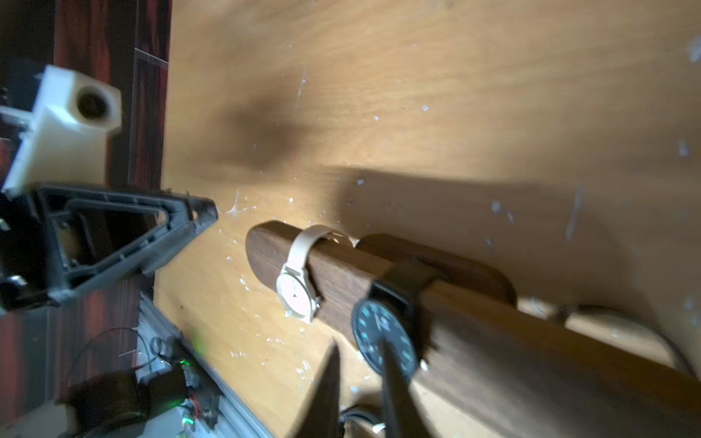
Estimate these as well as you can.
the white watch offset from the jaw tips along pointing direction ... 6 centimeters
the white watch horizontal offset from tool tip ... left 4 centimeters
